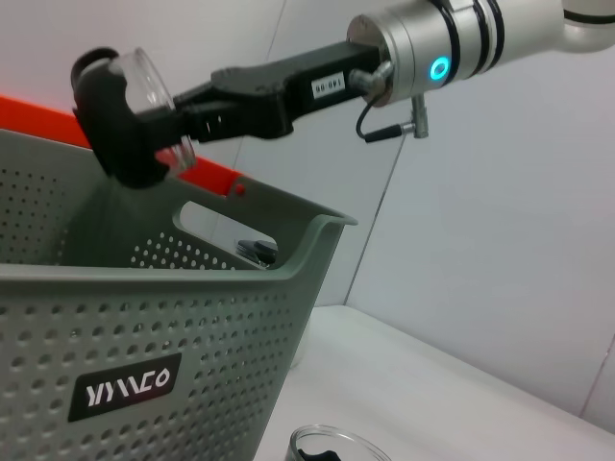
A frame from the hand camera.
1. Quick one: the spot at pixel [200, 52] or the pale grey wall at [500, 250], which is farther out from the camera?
the pale grey wall at [500, 250]
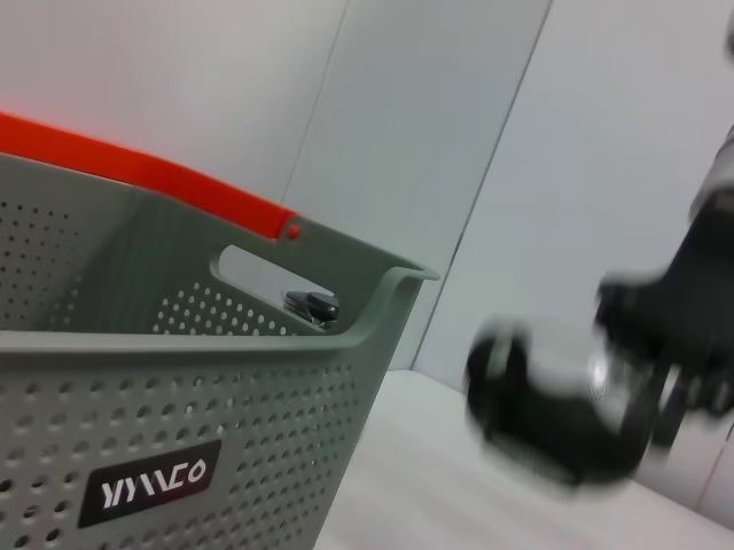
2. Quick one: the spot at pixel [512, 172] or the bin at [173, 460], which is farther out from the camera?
the spot at pixel [512, 172]
